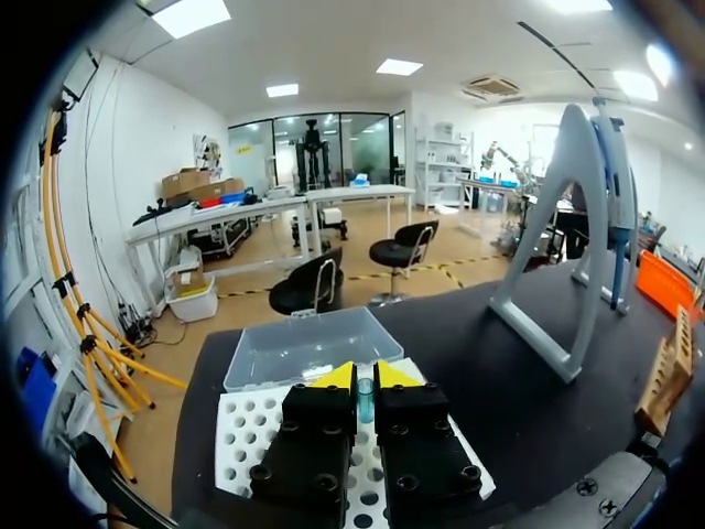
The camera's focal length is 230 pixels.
measured depth of the surface at <379, 159> - 18 ft
camera-to-surface at <489, 198> distance - 14 ft
farther of the white tip box at <248, 433> and the surface at <518, 352> - The surface at <518, 352>
the surface at <390, 94> z distance from camera - 13 ft
distance camera to the surface at <373, 231> - 10 ft
the surface at <242, 262> depth from viewpoint - 8 ft
real distance the surface at <489, 198> to the white tip box at <248, 433> - 18 ft
